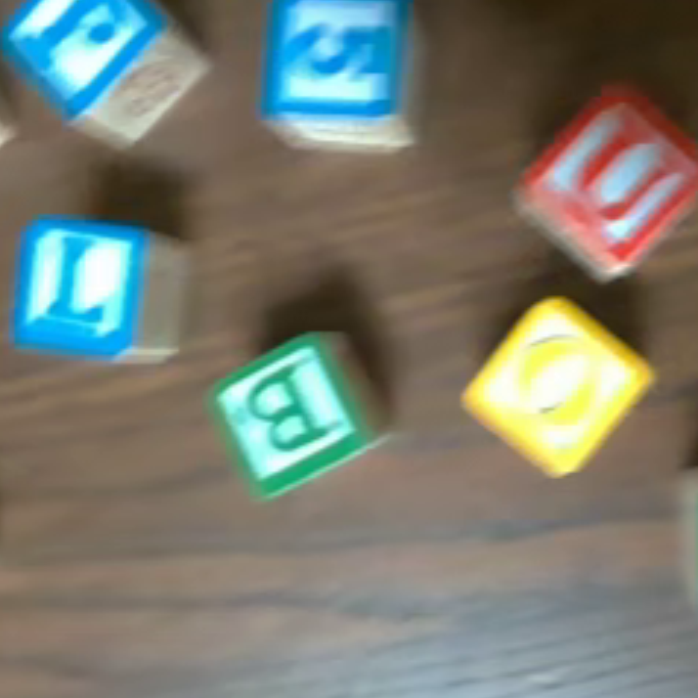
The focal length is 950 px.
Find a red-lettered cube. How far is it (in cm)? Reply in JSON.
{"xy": [620, 177], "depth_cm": 20.8}
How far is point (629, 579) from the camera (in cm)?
24.4
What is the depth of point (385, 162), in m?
0.246
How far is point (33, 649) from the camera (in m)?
0.271
